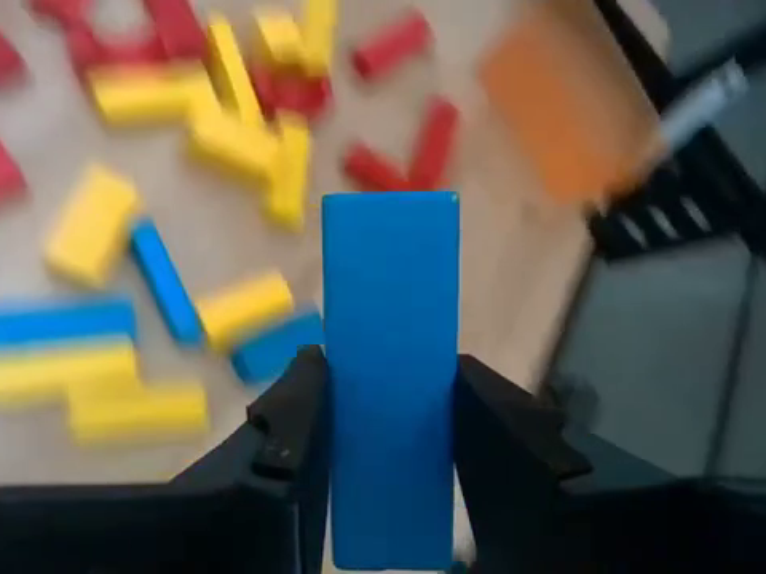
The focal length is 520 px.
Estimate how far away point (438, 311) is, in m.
0.095
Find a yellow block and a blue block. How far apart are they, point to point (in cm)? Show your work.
Yellow block: pixel (85, 246), depth ≈ 28.6 cm
Blue block: pixel (149, 249), depth ≈ 30.7 cm
Difference across the image ≈ 2.8 cm
Depth difference = 30.7 - 28.6 = 2.1 cm
Total distance = sqrt(difference across the image^2 + depth difference^2) = sqrt(2.8^2 + 2.1^2) = 3.5 cm
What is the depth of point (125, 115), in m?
0.329
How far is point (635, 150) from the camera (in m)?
0.535
